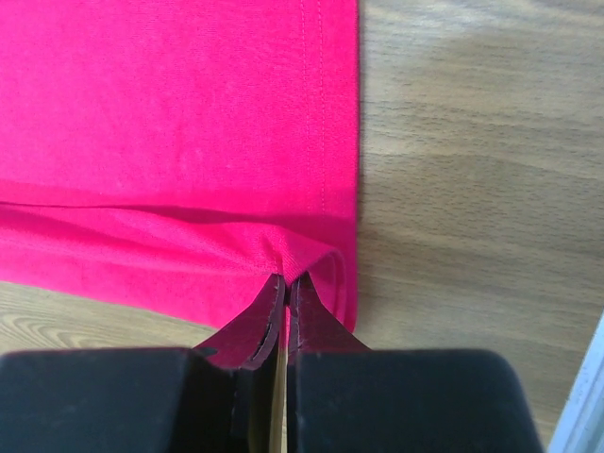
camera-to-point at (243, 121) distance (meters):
0.165
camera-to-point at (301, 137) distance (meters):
0.159
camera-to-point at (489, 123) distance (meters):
0.136
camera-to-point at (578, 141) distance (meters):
0.129
